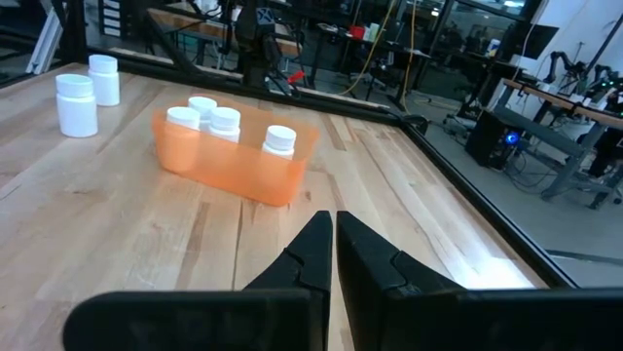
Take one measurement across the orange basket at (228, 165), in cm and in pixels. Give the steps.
Real size ≈ 17.8 cm
Opposite edges: (152, 122), (304, 169)
Size in the image = √((304 − 152)² + (169 − 122)²) = 159 px
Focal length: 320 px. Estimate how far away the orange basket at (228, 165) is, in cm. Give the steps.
Distance from the camera = focal length × real size ÷ size in the image = 320 × 17.8 ÷ 159 = 35.8 cm
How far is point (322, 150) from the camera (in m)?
0.550
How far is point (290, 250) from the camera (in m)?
0.076
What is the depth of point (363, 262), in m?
0.072
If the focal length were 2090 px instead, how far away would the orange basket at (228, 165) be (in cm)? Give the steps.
Distance from the camera = focal length × real size ÷ size in the image = 2090 × 17.8 ÷ 159 = 234.0 cm
